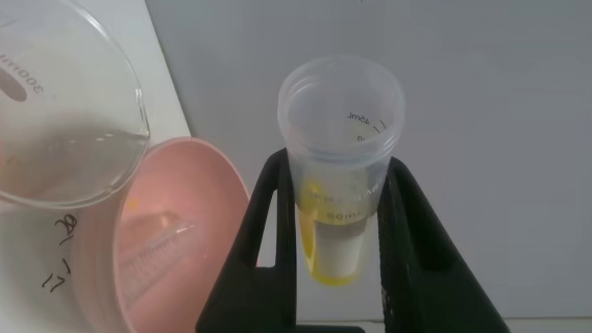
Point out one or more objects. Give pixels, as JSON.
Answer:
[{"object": "clear tube", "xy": [152, 247]}]

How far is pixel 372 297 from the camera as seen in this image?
0.363 m

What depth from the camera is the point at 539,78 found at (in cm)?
25.6

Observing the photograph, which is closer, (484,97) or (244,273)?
(244,273)

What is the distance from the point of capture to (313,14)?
285 millimetres

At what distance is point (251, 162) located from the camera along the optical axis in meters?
0.347

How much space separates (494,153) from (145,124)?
0.300 meters

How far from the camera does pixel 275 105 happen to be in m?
0.320

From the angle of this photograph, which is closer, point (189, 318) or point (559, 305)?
point (189, 318)

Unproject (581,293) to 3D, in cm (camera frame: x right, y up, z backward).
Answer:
(26.9, -12.0, -30.3)

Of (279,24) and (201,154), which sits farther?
(279,24)

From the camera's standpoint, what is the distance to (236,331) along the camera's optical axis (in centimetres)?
6.6

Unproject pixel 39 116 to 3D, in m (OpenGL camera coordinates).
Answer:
(-0.163, 0.032, -0.219)

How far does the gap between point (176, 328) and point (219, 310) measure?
0.191 m

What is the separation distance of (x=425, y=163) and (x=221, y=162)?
0.584 ft

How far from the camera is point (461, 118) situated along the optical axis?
11.04 inches

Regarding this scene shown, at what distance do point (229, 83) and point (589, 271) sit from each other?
0.375m

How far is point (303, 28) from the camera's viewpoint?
0.291 metres
